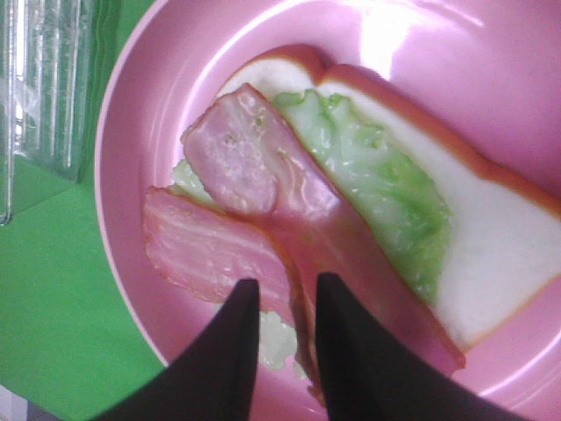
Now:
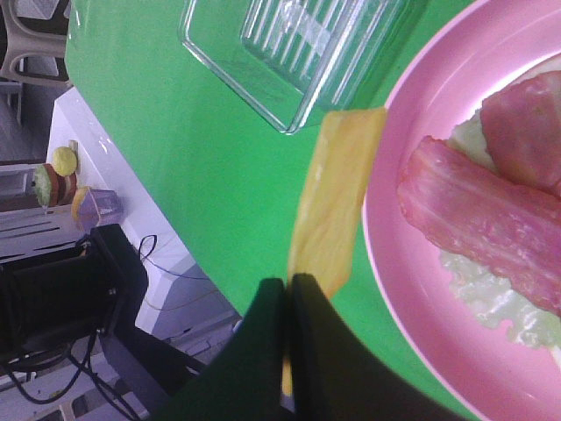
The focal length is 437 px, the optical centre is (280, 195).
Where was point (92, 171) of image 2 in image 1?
out of view
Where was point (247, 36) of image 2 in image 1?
out of view
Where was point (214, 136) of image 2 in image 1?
out of view
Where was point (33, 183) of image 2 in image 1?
out of view
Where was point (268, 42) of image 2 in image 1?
out of view
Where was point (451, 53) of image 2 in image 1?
[142, 91]
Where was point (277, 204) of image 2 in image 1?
[56, 293]
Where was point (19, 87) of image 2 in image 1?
out of view
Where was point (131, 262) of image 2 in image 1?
out of view
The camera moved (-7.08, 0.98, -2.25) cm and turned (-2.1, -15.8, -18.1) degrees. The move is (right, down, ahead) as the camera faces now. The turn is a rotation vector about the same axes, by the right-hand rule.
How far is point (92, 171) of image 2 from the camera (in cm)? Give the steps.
In image 1: out of view, so can't triangulate
Depth ≈ 106.9 cm
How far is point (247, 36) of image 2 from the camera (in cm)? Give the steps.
In image 1: out of view, so can't triangulate
Depth ≈ 33.7 cm
